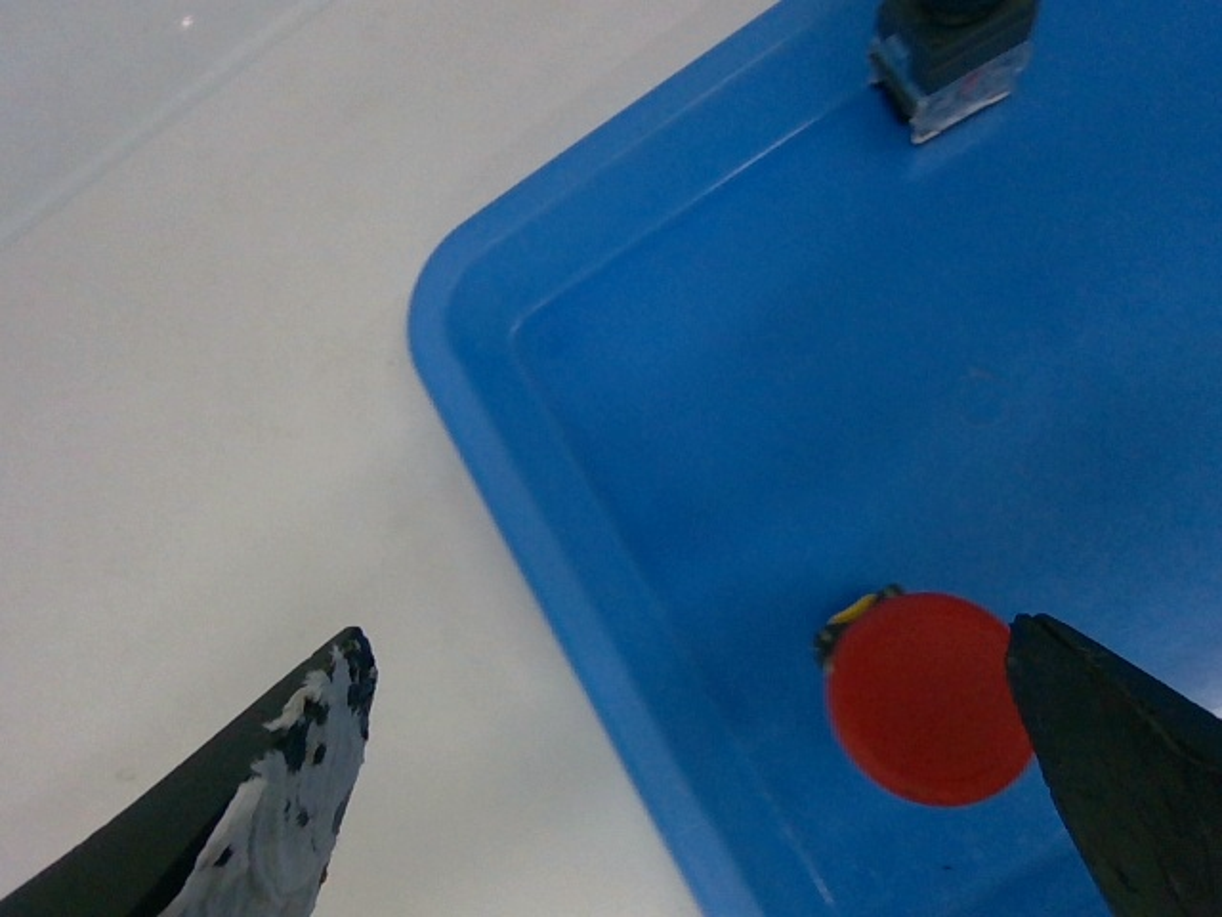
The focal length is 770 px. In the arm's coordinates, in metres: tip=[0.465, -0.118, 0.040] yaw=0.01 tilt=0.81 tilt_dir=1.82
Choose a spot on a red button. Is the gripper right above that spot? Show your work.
Red button: at (923, 711)
Spot straight below the gripper: (779, 656)
Error right in the image ≈ 0.032 m
Error up in the image ≈ -0.011 m
Image right, in the arm's axes = (cos(yaw), sin(yaw)) = (cos(0.01), sin(0.01)) = (1.000, 0.010)
Image up, in the arm's axes = (-sin(yaw), cos(yaw)) = (-0.010, 1.000)
Move = error right × image right + error up × image up = 0.032 × (1.000, 0.010) + (-0.011) × (-0.010, 1.000) = (0.032, -0.011) m
Goal = tip + move = (0.465, -0.118) + (0.032, -0.011) = (0.497, -0.129) m
Distance to move = √(0.032² + (-0.011)²) = 0.034 m
Lined up (within 0.02 m)? 0.034 ≥ 0.02, so no
